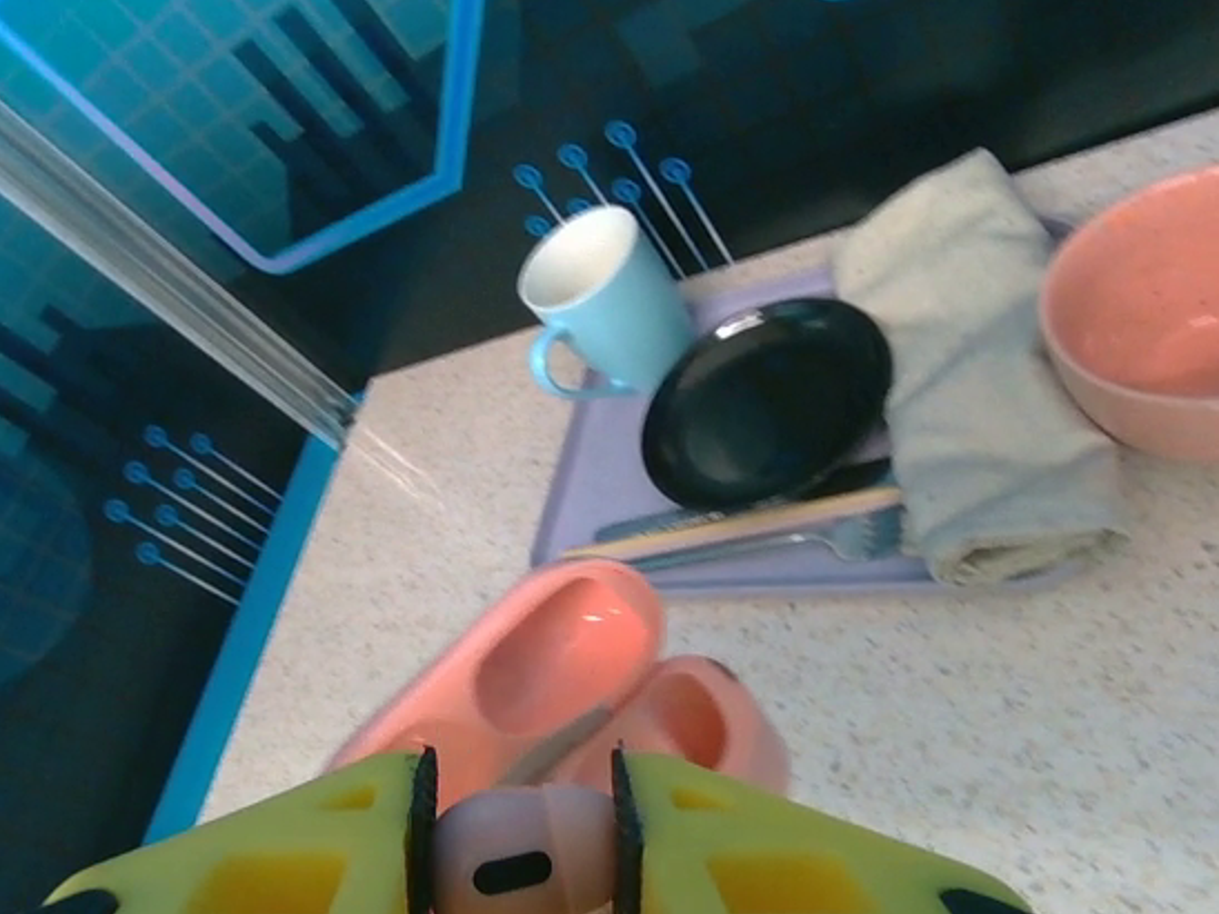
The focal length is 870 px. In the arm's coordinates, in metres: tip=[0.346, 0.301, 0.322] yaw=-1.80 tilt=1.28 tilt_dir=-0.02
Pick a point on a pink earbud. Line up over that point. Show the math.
Pink earbud: pixel (512, 870)
Spot straight below the gripper: (523, 801)
Gap right in the picture ~ 0.002 m
Gap up in the picture ~ -0.010 m
Picture right, in the arm's axes = (cos(yaw), sin(yaw)) = (cos(-1.80), sin(-1.80)) = (-0.227, -0.974)
Picture up, in the arm's axes = (-sin(yaw), cos(yaw)) = (0.974, -0.227)
Move = gap right * picture right + gap up * picture up = 0.002 * (-0.227, -0.974) + (-0.010) * (0.974, -0.227) = (-0.010, 0.000) m
New position = tip + move = (0.346, 0.301) + (-0.010, 0.000) = (0.336, 0.301) m
Distance to move = sqrt((-0.010)**2 + 0.000**2) = 0.010 m
Lined up already (within 0.02 m)? 0.010 < 0.02, so yes
